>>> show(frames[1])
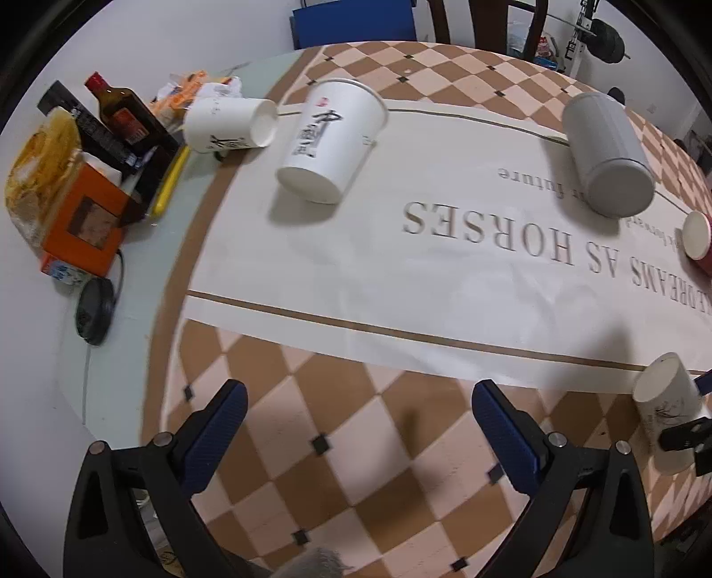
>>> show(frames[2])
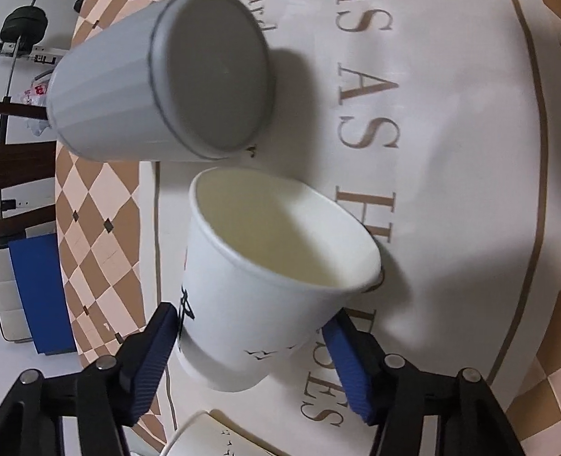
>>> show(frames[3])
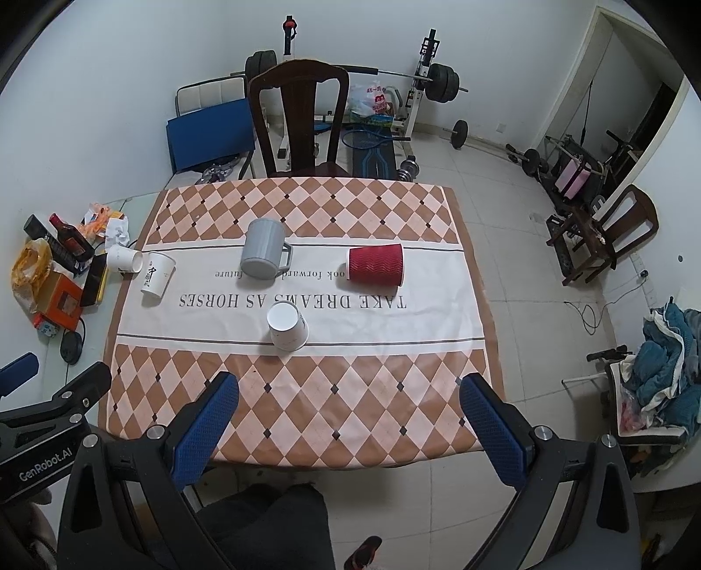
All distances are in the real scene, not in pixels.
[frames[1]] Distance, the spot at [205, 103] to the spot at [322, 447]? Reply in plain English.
The vector from the spot at [205, 103] to the spot at [322, 447] has a length of 0.335 m.
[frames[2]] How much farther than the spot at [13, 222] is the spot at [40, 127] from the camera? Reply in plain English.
Along the optical axis, the spot at [40, 127] is offset behind the spot at [13, 222] by 0.681 m.
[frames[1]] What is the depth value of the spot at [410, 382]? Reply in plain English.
Relative to the camera, the spot at [410, 382] sits at a depth of 0.165 m.
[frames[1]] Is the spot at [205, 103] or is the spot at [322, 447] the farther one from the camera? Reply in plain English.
Comparing how far the spot at [205, 103] and the spot at [322, 447] are from the camera, the farther is the spot at [205, 103].
